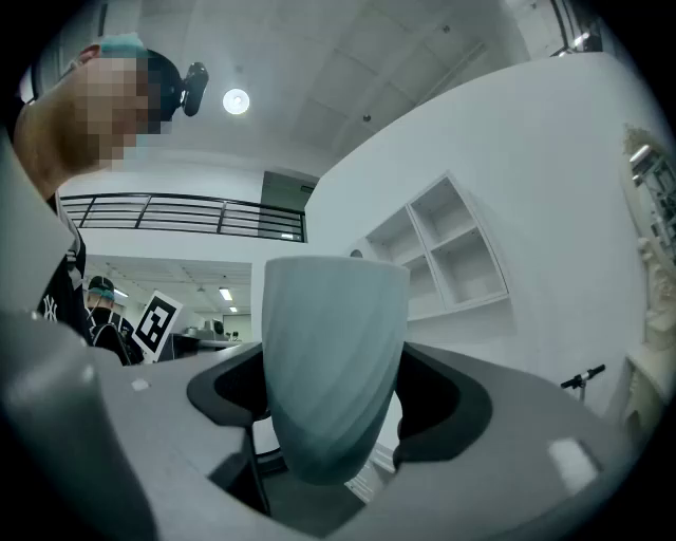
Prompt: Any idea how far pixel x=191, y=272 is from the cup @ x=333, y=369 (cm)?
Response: Roughly 333 cm in a straight line.

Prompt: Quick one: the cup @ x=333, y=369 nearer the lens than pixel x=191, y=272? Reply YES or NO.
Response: YES

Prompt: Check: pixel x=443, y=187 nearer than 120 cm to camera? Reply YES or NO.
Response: YES

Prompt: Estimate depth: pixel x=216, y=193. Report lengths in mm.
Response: Roughly 2417 mm.

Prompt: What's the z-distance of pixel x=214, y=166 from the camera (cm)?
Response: 257 cm from the camera.

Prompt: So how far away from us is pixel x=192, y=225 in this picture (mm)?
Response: Around 2042 mm.

